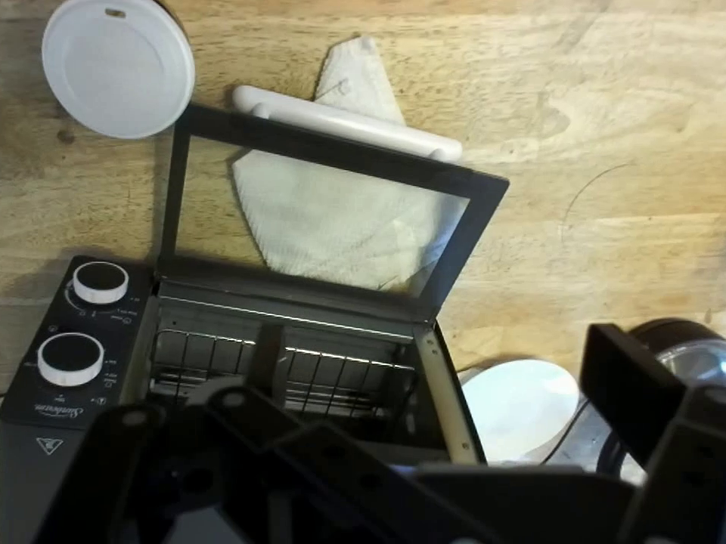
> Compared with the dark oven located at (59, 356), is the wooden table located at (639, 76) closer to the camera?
No.
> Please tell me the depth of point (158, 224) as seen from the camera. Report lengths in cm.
51.0cm.
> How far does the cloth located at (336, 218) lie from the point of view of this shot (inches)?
20.5in.
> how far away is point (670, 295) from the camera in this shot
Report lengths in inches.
25.9in.
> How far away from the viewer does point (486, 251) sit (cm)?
58.9cm.
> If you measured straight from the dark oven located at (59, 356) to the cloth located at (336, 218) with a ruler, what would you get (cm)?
25.9cm.
